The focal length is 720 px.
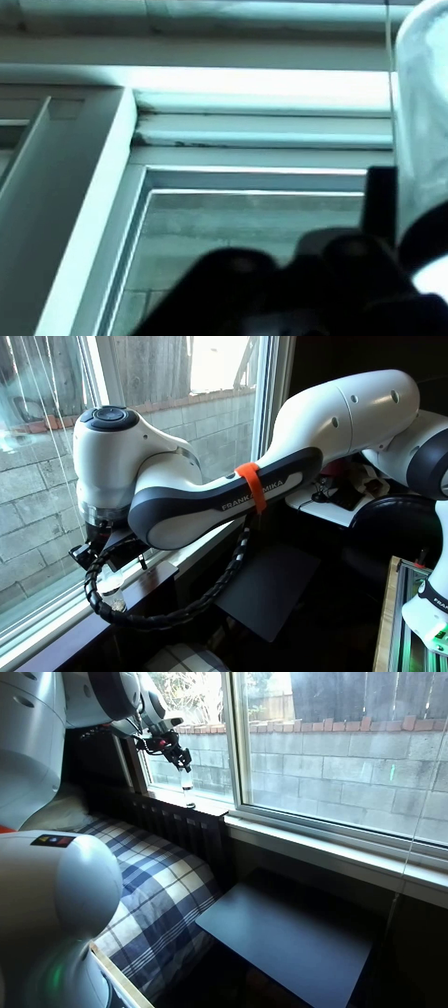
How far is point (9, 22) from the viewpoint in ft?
1.32

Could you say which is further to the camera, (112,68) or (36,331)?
(112,68)

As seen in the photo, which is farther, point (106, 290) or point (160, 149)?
point (160, 149)

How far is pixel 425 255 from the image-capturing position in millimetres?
132

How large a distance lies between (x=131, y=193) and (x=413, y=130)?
25.6 centimetres

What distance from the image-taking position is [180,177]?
0.42 meters

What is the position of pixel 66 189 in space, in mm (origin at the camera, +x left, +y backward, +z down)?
(67, -336, 9)

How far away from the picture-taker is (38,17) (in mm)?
396

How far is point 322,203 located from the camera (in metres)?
0.43

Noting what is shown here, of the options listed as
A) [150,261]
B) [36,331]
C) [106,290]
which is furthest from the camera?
[150,261]

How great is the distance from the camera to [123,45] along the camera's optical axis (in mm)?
392

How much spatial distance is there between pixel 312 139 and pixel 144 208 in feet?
0.33

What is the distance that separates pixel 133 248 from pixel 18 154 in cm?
8.0

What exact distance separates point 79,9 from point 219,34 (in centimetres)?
7.2

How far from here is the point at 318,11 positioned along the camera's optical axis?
0.38m

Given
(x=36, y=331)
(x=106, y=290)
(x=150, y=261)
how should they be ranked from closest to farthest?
(x=36, y=331) → (x=106, y=290) → (x=150, y=261)

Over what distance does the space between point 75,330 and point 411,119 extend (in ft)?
0.68

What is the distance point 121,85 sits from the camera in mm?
393

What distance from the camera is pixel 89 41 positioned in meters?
0.40

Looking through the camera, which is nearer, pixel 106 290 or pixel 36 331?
pixel 36 331

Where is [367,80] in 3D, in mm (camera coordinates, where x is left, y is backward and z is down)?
(-78, -384, -48)

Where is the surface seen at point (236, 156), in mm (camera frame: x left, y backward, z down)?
(-8, -423, -6)

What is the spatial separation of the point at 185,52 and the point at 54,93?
6.9 cm
